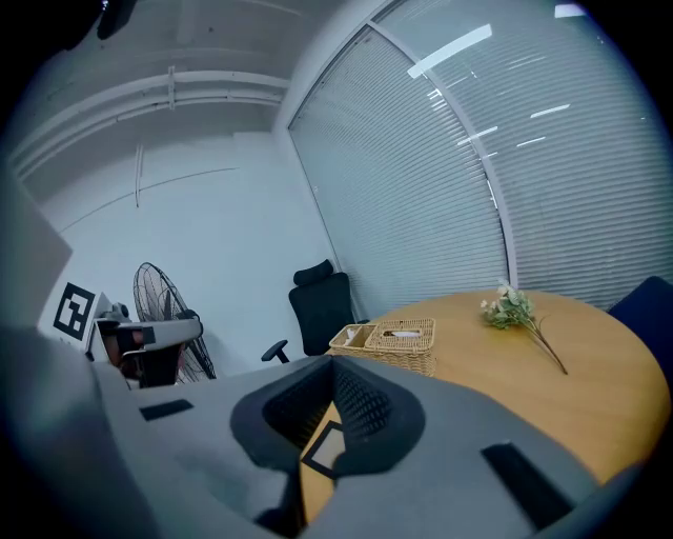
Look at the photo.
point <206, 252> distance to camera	92.2 cm
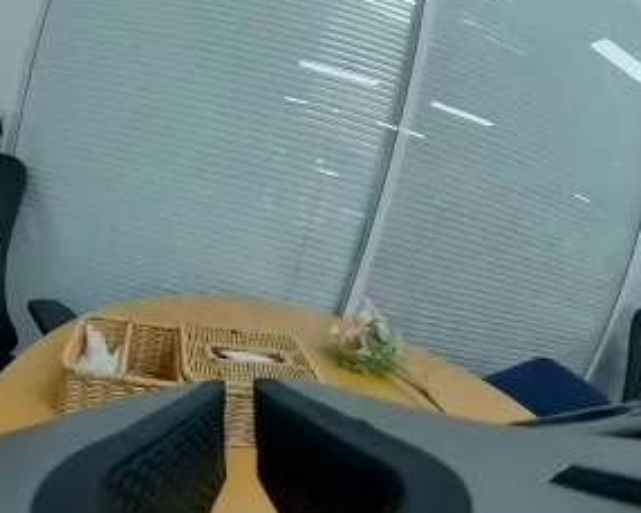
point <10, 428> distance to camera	24.2 cm
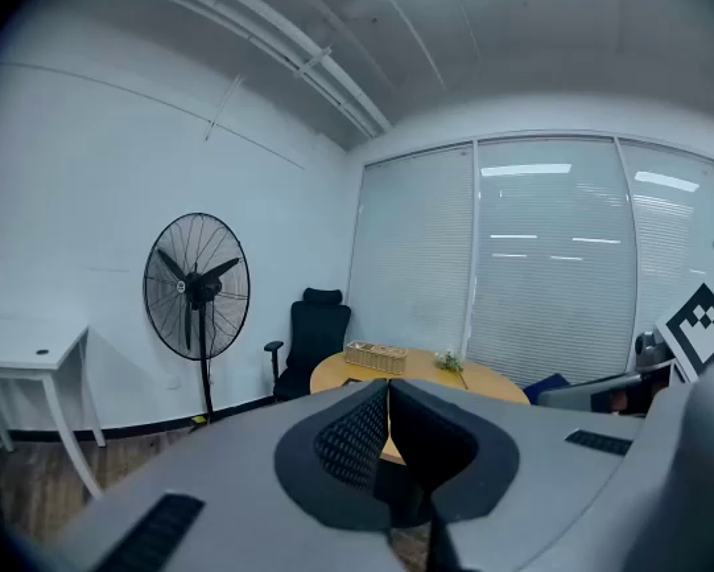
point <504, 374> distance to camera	96.3 cm
